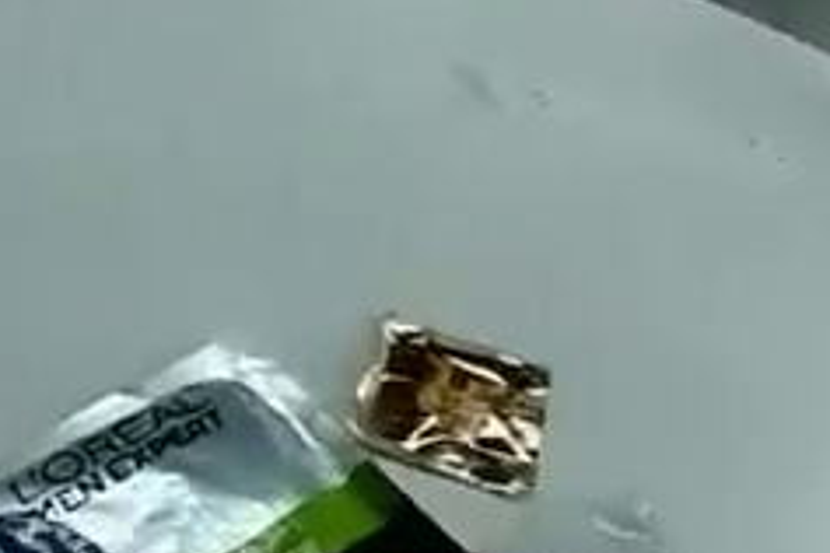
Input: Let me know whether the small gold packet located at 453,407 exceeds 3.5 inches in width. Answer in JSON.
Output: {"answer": false}
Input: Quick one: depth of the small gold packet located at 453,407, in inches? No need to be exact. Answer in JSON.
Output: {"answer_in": 10}
